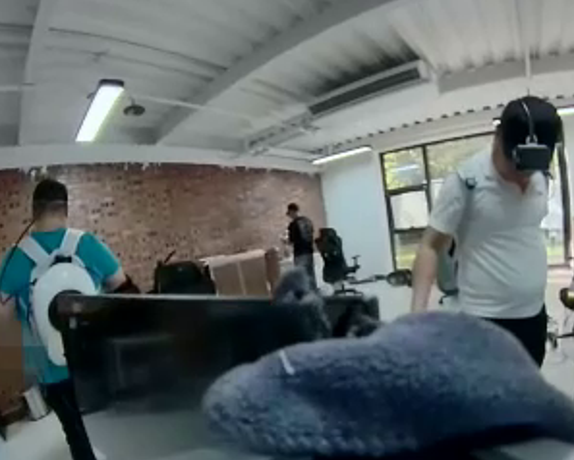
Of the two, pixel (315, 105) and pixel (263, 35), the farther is pixel (315, 105).
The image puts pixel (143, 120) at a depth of 12 feet.
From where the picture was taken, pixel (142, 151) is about 13 feet away.
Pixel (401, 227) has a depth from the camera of 18 feet.
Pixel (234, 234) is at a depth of 15 feet.
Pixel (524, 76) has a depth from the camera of 7 feet.
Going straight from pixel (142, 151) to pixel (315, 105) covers 7 feet.
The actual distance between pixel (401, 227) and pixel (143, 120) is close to 15 feet.
